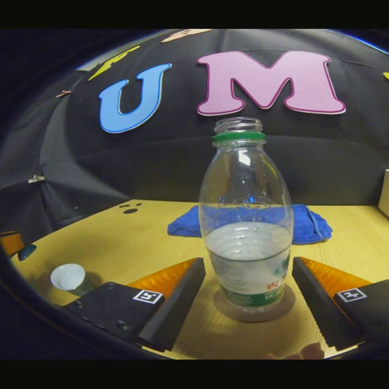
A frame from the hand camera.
(1) How far from the camera would you say the spot at pixel column 200, row 85 is?
Solution: Estimated at 379 mm.
(2) What's the depth of the spot at pixel column 386, row 161 in this frame?
Solution: I'd say 239 mm.
(3) Guess how far the spot at pixel column 254, row 137 is from the lens.
Solution: About 103 mm.
(4) What's the depth of the spot at pixel column 144, row 229 in this frame?
Solution: Around 425 mm.
(5) Along the viewing direction, how far away is the spot at pixel column 184, row 76?
Solution: Looks like 384 mm.
(6) Measured from the camera, is the spot at pixel column 174, row 101 farther than the spot at pixel column 261, row 294? Answer yes or no.
Solution: yes
(7) What's the 3D distance the spot at pixel column 261, row 294 to the spot at pixel column 200, row 85?
Solution: Roughly 505 mm.
